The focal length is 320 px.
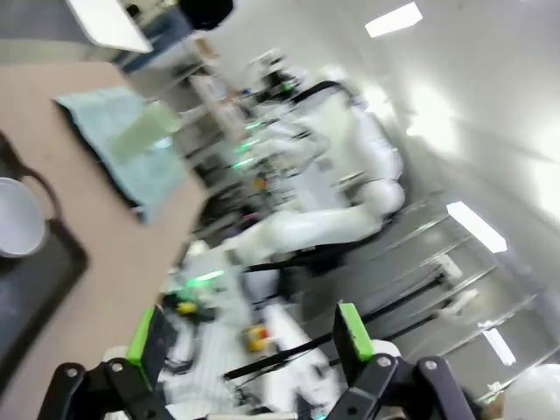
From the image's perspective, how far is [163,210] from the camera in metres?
0.810

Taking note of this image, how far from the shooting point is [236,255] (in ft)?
3.305

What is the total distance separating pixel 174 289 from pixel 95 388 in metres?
0.877

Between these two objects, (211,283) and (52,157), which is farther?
(211,283)

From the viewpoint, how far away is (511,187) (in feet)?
7.536

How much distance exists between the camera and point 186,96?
189.14 inches

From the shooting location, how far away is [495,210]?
2.725 metres

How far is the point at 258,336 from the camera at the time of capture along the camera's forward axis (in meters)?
1.098

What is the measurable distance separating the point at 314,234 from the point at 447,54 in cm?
235.6

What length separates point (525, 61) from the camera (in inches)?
55.40

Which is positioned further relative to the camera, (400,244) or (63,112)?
(400,244)

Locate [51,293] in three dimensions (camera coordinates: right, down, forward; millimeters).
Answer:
(-326, 113, 378)

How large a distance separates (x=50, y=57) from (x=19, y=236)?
2491 mm

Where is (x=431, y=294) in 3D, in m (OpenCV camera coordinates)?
(1.825, 0.894, 3.281)

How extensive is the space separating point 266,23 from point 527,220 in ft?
13.066

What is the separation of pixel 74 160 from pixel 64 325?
350 mm

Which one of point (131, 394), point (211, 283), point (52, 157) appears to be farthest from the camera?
point (211, 283)

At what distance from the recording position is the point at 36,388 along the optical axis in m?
0.277

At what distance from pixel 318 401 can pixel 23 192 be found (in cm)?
127.6

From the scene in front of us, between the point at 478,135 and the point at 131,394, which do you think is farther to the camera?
the point at 478,135

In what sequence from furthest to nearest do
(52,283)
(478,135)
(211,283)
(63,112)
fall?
(478,135) > (211,283) > (63,112) > (52,283)

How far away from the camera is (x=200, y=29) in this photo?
8.278ft

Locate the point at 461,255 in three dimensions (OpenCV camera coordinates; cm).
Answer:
(231.5, 48.1, 342.4)
